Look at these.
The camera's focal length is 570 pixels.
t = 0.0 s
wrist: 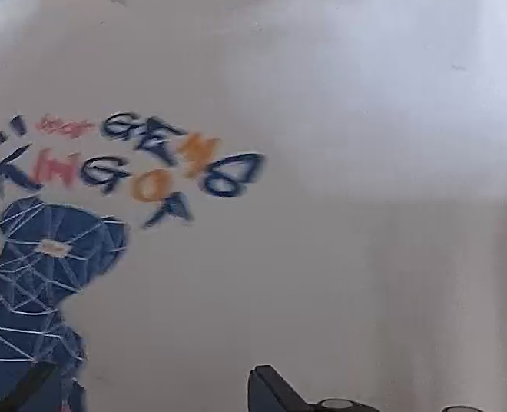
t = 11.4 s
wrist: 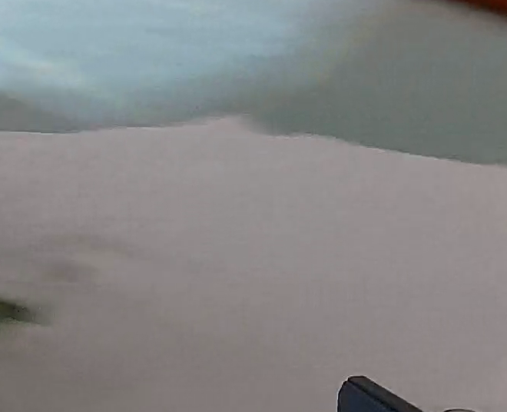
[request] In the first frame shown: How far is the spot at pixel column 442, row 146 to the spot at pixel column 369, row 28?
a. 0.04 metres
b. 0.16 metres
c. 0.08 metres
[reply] c
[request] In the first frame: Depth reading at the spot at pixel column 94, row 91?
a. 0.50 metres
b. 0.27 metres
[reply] b
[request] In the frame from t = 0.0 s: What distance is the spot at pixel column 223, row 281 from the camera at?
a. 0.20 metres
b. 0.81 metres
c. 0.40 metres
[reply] a
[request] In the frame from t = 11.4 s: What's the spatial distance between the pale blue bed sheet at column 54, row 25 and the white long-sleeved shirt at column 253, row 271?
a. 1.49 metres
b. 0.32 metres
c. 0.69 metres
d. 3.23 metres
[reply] b
